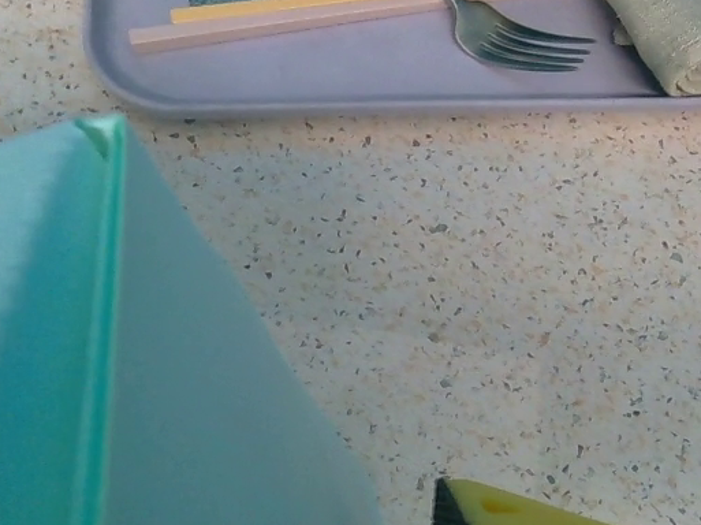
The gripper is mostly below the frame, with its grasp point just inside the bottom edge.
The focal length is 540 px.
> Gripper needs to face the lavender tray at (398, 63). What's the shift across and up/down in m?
Lining the jaws up with the lavender tray at (398, 63) requires a translation of 0.016 metres right and 0.065 metres up.
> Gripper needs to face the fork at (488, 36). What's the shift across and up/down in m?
Lining the jaws up with the fork at (488, 36) requires a translation of 0.055 metres right and 0.076 metres up.
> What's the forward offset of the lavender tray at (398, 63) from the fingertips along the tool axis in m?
Measured along the approach axis, the fingertips are short of the lavender tray at (398, 63) by 0.180 metres.
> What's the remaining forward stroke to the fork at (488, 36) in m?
The forward distance from the fingertips along the gripper's pointing direction to the fork at (488, 36) is 0.191 metres.
